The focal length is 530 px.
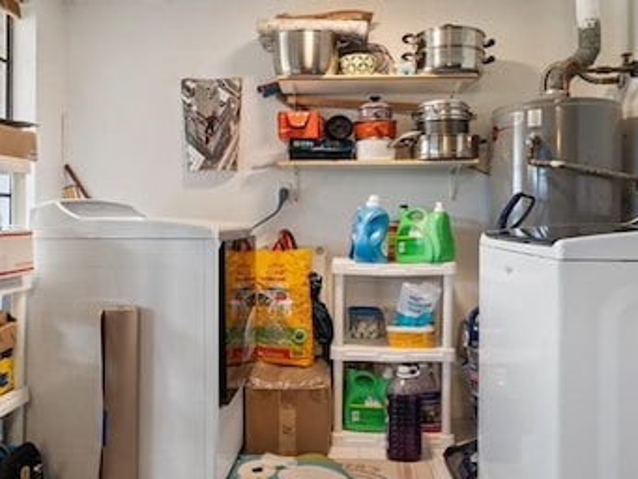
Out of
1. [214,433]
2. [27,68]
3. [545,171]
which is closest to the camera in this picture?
[214,433]

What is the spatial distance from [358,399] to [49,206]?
152cm

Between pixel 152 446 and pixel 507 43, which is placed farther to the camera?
pixel 507 43

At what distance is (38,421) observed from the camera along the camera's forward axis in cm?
190

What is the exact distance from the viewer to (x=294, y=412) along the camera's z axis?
90.8 inches

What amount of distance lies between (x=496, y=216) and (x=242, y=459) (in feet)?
5.03

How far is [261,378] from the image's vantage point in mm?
2344

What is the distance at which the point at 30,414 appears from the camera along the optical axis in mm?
1906

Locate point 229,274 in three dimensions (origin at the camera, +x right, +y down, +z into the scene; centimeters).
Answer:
(-35, 13, 208)

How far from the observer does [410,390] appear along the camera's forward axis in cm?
232

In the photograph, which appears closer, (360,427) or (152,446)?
(152,446)

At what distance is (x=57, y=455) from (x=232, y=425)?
2.06ft

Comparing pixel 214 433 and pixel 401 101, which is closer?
pixel 214 433

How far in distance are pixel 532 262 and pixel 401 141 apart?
51.9 inches

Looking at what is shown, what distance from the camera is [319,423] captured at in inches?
90.6

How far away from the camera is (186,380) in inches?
72.4

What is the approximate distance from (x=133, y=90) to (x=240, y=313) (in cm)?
142

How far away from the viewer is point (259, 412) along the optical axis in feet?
7.56

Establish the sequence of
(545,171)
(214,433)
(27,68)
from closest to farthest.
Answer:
(214,433), (545,171), (27,68)

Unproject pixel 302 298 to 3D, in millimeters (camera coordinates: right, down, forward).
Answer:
(-77, 276, 2518)

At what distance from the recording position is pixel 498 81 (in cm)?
272

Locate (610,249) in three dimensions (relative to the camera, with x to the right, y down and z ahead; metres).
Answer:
(0.64, 0.02, 1.16)

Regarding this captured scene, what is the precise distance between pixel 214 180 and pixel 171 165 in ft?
0.81
